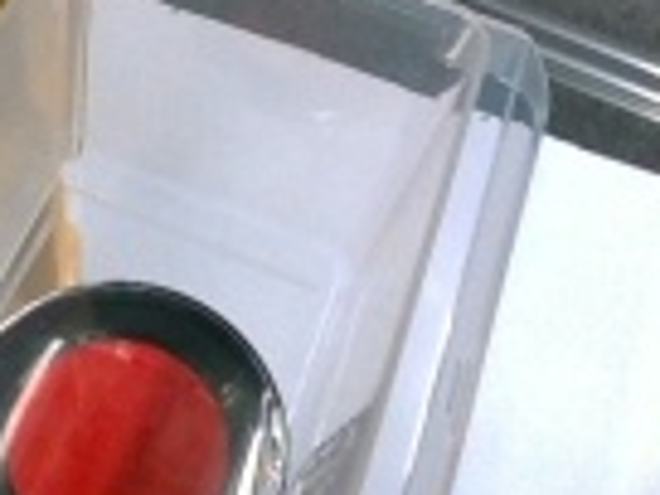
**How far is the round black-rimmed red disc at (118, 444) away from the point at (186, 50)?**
It comes to 3 inches.

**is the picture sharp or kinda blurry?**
pretty blurry and low-res

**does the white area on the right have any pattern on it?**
no, it looks plain

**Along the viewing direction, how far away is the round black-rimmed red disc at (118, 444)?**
Approximately 7 inches.

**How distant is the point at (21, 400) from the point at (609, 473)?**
It comes to 8 inches.

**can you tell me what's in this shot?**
a see-through plastic container sits over a white surface, with a round red and black object in the lower left corner.

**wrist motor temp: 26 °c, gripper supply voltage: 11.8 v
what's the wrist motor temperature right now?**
the wrist motor is at 26 °c.

